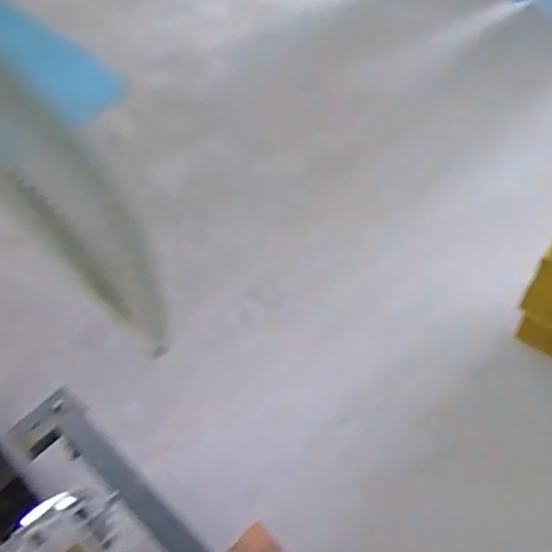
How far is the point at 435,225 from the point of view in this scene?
239.3 cm

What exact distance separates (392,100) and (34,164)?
147.2cm

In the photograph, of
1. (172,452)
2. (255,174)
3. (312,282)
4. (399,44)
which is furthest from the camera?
(399,44)

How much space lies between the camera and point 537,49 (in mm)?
2281

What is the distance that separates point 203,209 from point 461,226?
3.541 feet

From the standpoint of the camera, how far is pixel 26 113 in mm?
1439

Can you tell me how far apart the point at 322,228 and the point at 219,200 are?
0.40 meters

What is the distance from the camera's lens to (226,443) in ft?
4.64

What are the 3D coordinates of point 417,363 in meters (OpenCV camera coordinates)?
(0.370, 0.228, 1.534)

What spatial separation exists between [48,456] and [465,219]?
179.2 centimetres

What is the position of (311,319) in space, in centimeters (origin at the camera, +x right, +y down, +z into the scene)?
(10.4, 12.5, 169.5)

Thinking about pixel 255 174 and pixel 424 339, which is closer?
pixel 424 339

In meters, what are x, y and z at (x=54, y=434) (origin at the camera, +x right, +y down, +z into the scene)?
(-0.441, 0.317, 1.241)

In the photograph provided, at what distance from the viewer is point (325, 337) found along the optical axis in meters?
1.64

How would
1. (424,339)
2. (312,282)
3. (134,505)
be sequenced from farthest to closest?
1. (312,282)
2. (424,339)
3. (134,505)

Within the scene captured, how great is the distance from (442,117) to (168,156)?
3.788 ft

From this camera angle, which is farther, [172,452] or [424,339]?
[424,339]

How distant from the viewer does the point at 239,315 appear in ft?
5.54

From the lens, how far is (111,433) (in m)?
1.41

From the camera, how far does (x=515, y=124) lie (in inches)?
93.00

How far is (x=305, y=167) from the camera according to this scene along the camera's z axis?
232.2 centimetres

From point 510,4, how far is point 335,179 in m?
1.10

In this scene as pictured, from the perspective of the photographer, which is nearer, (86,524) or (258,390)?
(86,524)
